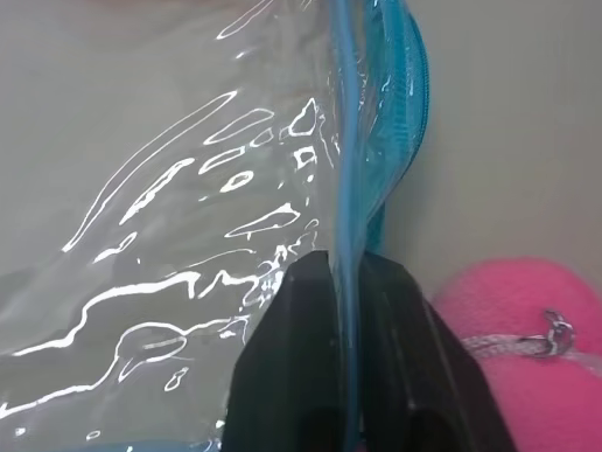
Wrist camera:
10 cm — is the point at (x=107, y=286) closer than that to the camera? Nope.
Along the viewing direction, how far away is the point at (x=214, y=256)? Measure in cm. Close to 12.6 cm.
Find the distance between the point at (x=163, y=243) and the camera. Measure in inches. The point at (x=163, y=243) sits about 5.2 in away.
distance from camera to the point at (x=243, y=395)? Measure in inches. It's roughly 2.5 in from the lens.
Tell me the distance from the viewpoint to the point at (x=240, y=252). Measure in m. Estimated at 0.124 m.
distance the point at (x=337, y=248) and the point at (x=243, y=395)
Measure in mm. It's about 34 mm.
